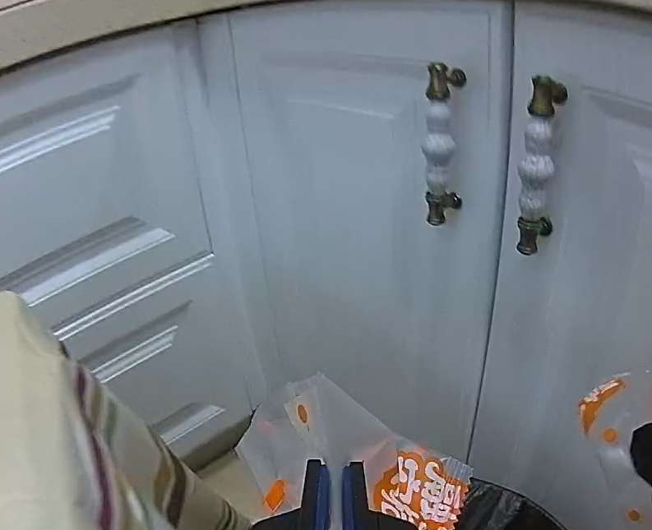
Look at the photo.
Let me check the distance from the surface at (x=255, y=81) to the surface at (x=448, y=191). ~0.266 m
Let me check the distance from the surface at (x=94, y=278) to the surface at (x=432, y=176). ~0.435 m
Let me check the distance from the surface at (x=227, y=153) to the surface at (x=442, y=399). ~0.391 m
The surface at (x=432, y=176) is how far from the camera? ~0.346 m
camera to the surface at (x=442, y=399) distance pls ~0.484 m
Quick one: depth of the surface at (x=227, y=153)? ~0.624 m
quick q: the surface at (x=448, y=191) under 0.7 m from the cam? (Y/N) Y
